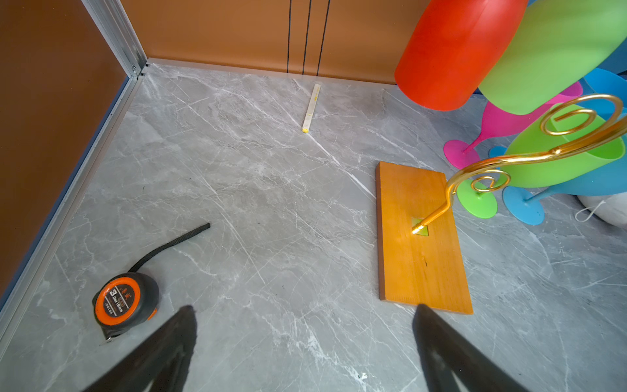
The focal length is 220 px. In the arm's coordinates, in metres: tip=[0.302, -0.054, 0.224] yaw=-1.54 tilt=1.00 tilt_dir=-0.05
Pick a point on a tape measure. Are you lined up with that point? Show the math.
Tape measure: pixel (125, 302)
Going straight down, the gripper lands at: (283, 327)
Offset right in the picture ≈ -0.173 m
Offset up in the picture ≈ 0.022 m
Picture right, in the arm's axes = (cos(yaw), sin(yaw)) = (cos(-1.54), sin(-1.54)) = (0.031, -1.000)
Picture up, in the arm's axes = (-sin(yaw), cos(yaw)) = (1.000, 0.031)
Move = offset right × picture right + offset up × picture up = -0.173 × (0.031, -1.000) + 0.022 × (1.000, 0.031) = (0.017, 0.174) m
Goal = tip + move = (0.302, -0.054) + (0.017, 0.174) = (0.319, 0.120) m
Length of the move = √(0.017² + 0.174²) = 0.175 m
Lined up (within 0.02 m)? 0.175 ≥ 0.02, so no
